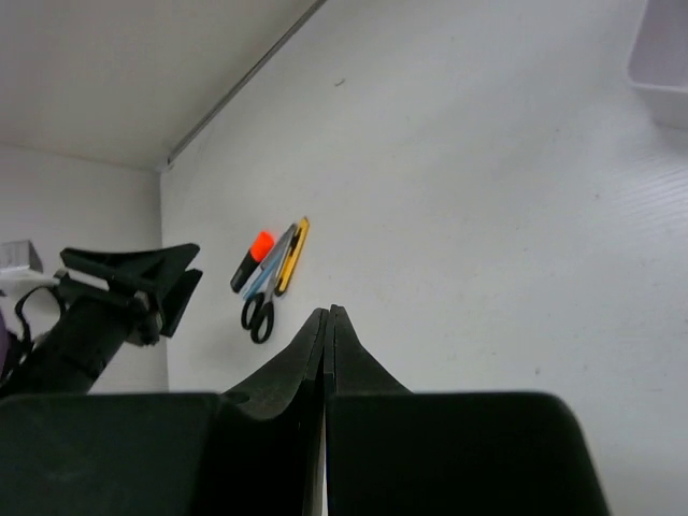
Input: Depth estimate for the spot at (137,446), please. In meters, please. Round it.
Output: 0.03 m
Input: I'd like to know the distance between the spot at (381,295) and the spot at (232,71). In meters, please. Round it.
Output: 0.44 m
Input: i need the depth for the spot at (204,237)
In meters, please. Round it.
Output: 0.70 m
